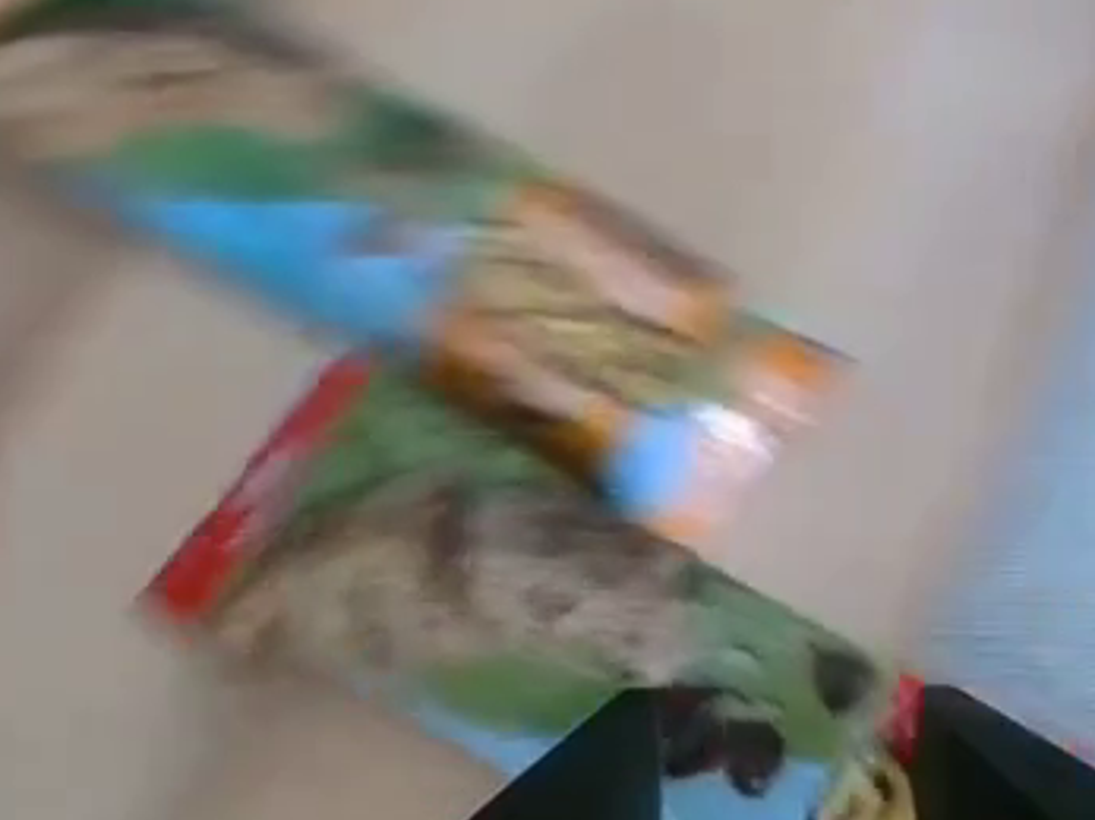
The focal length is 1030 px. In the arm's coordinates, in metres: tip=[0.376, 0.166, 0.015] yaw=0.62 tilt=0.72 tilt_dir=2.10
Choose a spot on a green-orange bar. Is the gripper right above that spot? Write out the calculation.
Green-orange bar: pixel (373, 234)
Spot straight below the gripper: (763, 756)
Error right in the image: about -0.054 m
Error up in the image: about 0.069 m
Image right, in the arm's axes = (cos(yaw), sin(yaw)) = (cos(0.62), sin(0.62)) = (0.814, 0.581)
Image up, in the arm's axes = (-sin(yaw), cos(yaw)) = (-0.581, 0.814)
Move = error right * image right + error up * image up = -0.054 * (0.814, 0.581) + 0.069 * (-0.581, 0.814) = (-0.084, 0.025) m
Target = tip + move = (0.376, 0.166) + (-0.084, 0.025) = (0.292, 0.191) m
Distance to move = sqrt((-0.084)^2 + 0.025^2) = 0.088 m
Lined up (within 0.02 m)? 0.088 >= 0.02, so no
